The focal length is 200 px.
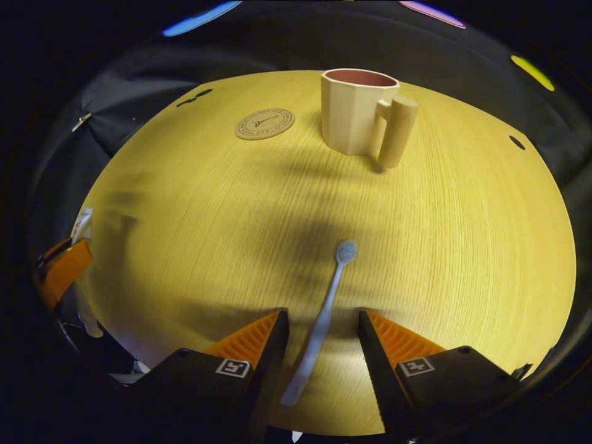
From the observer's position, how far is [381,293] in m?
0.134

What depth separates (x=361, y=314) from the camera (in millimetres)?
122

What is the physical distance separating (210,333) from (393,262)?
6.82 inches

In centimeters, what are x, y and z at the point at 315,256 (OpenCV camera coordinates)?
(1.5, 3.1, 15.6)

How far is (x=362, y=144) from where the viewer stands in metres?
0.188

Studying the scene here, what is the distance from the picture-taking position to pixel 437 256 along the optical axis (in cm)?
13.8

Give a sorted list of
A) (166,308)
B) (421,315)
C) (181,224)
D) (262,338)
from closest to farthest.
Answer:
(262,338) → (421,315) → (166,308) → (181,224)

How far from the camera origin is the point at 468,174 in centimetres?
16.9

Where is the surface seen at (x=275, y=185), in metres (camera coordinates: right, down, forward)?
(-0.021, -0.042, 0.194)

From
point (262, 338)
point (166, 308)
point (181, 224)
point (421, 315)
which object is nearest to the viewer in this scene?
point (262, 338)

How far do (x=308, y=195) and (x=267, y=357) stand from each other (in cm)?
15.3

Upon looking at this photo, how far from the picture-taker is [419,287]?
0.130 m

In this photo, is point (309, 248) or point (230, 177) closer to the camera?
point (309, 248)

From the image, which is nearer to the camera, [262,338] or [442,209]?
[262,338]

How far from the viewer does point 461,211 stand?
0.152 meters

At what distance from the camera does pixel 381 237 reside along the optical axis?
15.5 centimetres

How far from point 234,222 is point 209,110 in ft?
1.038

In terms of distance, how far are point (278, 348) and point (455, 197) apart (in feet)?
0.743

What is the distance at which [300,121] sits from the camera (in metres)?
0.242

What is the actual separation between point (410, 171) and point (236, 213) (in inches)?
7.36

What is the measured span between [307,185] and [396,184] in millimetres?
90

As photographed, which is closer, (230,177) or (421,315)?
(421,315)

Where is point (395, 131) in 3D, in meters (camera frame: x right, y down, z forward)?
(0.079, -0.087, 0.132)
